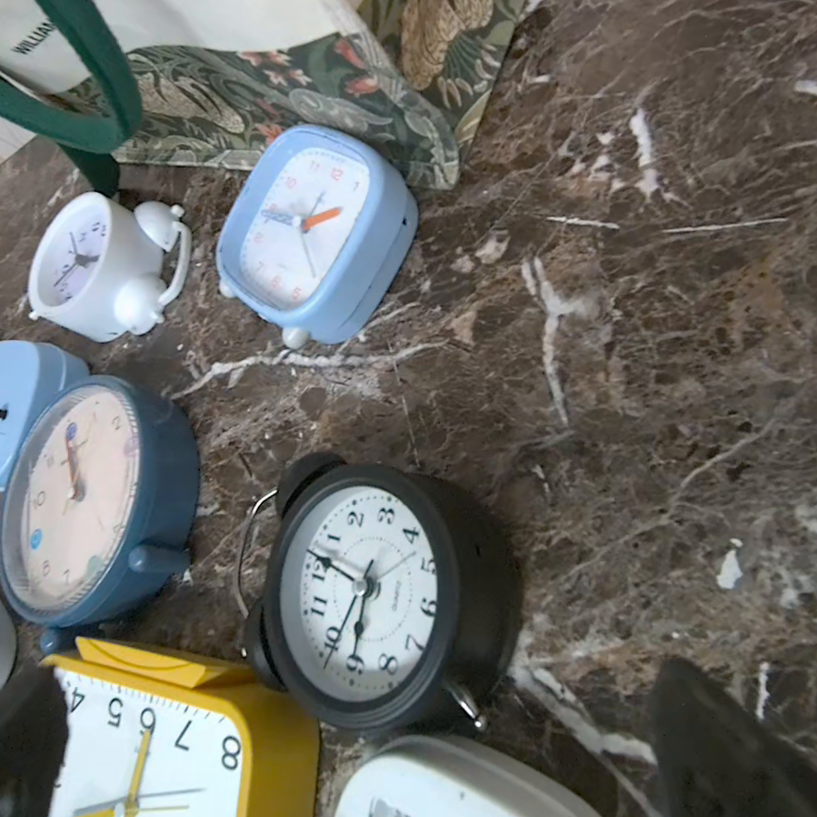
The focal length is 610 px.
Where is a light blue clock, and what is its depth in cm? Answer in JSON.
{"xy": [319, 229], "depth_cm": 29.1}
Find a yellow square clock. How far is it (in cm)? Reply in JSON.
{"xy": [186, 782], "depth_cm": 24.4}
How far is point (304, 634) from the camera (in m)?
0.220
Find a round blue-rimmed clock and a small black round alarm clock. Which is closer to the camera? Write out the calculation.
Round blue-rimmed clock: pixel (107, 468), depth ≈ 32.8 cm
Small black round alarm clock: pixel (386, 615), depth ≈ 20.7 cm
Comparison: 20.7 < 32.8
Answer: small black round alarm clock
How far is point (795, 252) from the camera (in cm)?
21.1
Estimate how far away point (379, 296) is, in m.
0.294
